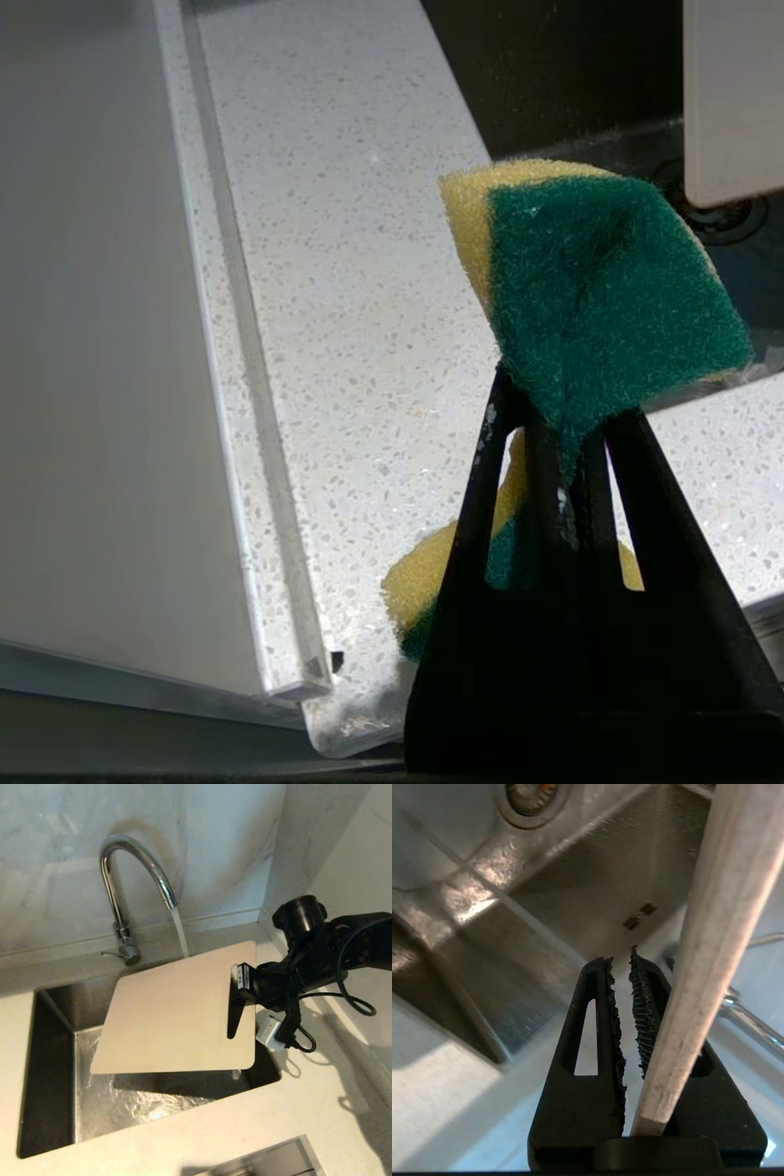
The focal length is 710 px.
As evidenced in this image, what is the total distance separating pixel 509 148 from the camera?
710 millimetres

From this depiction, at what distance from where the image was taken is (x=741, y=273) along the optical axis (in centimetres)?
62.6

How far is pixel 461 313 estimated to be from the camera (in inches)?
15.73

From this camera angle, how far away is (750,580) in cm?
28.1
